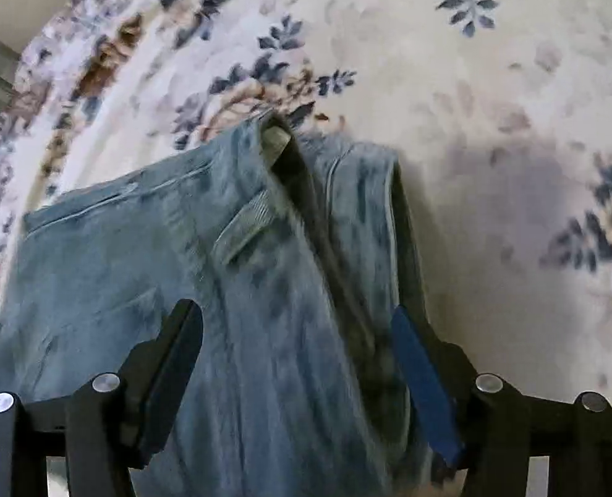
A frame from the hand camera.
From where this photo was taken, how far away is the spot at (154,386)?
3.0 inches or so.

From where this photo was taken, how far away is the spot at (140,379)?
3.0 inches or so.

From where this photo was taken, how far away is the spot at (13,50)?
37.6 inches or so.

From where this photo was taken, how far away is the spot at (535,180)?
10.1 inches or so.

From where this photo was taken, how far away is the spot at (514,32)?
10.9 inches or so.

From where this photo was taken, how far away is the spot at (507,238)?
10.2 inches or so.

